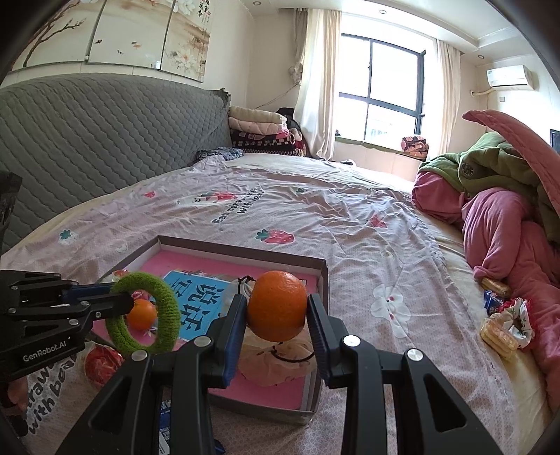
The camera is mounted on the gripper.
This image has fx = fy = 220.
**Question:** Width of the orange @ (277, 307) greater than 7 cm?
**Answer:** No.

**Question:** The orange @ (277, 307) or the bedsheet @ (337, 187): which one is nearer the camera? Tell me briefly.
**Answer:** Should be the orange.

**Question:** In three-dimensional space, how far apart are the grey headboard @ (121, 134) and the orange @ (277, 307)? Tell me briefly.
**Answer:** Somewhere around 103.1 cm.

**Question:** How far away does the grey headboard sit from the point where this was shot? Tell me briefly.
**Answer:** Roughly 66.8 cm from the viewpoint.

